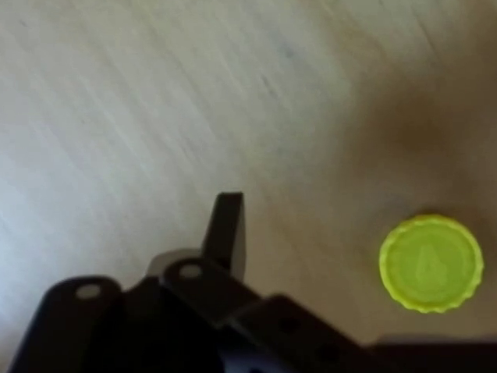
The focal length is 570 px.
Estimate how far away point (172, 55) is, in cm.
17.7
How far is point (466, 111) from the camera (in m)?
0.174
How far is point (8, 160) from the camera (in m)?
0.189
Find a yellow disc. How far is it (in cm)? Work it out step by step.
Pixel: (431, 250)
Opposite edges: (379, 263), (483, 263)
Size in pixels = 483 - 379 = 104 px
True size ≈ 3.2 cm
Distance from the camera = focal length · true size / size in pixels = 570 · 3.2 / 104 = 17.5 cm
